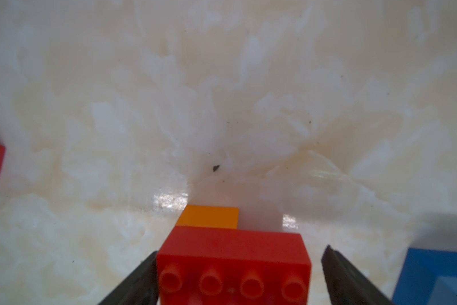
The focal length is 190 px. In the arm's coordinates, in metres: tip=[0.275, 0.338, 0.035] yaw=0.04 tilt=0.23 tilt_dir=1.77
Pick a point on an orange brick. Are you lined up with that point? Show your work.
Orange brick: at (209, 217)
Going straight down, the gripper lands at: (246, 266)
Error right in the image ≈ -0.021 m
Error up in the image ≈ 0.018 m
Image right, in the arm's axes = (cos(yaw), sin(yaw)) = (cos(0.04), sin(0.04)) = (0.999, 0.040)
Image up, in the arm's axes = (-sin(yaw), cos(yaw)) = (-0.040, 0.999)
Move = error right · image right + error up · image up = -0.021 · (0.999, 0.040) + 0.018 · (-0.040, 0.999) = (-0.022, 0.017) m
Target = tip + move = (0.275, 0.338) + (-0.022, 0.017) = (0.253, 0.355) m
Length of the move = √((-0.022)² + 0.017²) = 0.028 m
Lined up (within 0.02 m)? 0.028 ≥ 0.02, so no
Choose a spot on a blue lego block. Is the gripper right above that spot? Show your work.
Blue lego block: at (451, 287)
Going straight down, the gripper lands at: (246, 266)
Error right in the image ≈ 0.102 m
Error up in the image ≈ -0.008 m
Image right, in the arm's axes = (cos(yaw), sin(yaw)) = (cos(0.04), sin(0.04)) = (0.999, 0.040)
Image up, in the arm's axes = (-sin(yaw), cos(yaw)) = (-0.040, 0.999)
Move = error right · image right + error up · image up = 0.102 · (0.999, 0.040) + (-0.008) · (-0.040, 0.999) = (0.102, -0.004) m
Target = tip + move = (0.275, 0.338) + (0.102, -0.004) = (0.377, 0.334) m
Length of the move = √(0.102² + (-0.004)²) = 0.102 m
Lined up (within 0.02 m)? 0.102 ≥ 0.02, so no
